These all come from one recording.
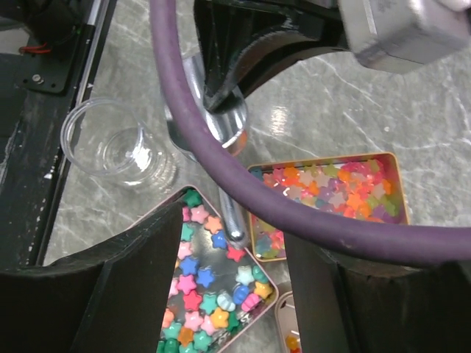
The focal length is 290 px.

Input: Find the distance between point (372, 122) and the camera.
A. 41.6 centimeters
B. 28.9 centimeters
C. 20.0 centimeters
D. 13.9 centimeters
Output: A. 41.6 centimeters
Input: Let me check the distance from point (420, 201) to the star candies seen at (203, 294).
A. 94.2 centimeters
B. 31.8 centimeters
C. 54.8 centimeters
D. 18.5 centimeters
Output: B. 31.8 centimeters
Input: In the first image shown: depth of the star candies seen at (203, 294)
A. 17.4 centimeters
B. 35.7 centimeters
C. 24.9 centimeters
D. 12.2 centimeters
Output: B. 35.7 centimeters
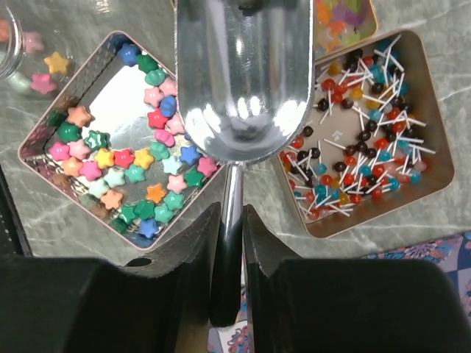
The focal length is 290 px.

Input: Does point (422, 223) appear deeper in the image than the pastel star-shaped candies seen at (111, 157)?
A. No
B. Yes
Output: B. Yes
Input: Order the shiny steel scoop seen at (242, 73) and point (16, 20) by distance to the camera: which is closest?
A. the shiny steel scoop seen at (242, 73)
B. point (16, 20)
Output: A. the shiny steel scoop seen at (242, 73)
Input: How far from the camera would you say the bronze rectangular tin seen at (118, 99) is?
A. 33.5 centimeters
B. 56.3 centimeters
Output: A. 33.5 centimeters
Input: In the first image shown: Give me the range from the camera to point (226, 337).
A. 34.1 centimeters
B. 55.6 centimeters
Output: A. 34.1 centimeters
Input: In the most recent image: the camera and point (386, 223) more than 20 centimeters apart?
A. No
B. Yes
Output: B. Yes
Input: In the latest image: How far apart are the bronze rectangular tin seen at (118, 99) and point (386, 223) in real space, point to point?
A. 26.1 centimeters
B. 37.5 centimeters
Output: B. 37.5 centimeters
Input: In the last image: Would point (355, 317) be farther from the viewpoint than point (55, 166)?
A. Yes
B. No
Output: B. No
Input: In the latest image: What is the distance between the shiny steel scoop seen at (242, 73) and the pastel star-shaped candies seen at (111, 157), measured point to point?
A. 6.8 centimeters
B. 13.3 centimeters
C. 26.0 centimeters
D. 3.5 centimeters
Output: C. 26.0 centimeters
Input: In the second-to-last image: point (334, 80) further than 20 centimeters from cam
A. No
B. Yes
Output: B. Yes
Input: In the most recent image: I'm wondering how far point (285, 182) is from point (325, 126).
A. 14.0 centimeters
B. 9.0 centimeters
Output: B. 9.0 centimeters
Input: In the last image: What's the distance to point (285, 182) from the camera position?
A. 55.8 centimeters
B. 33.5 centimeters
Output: B. 33.5 centimeters
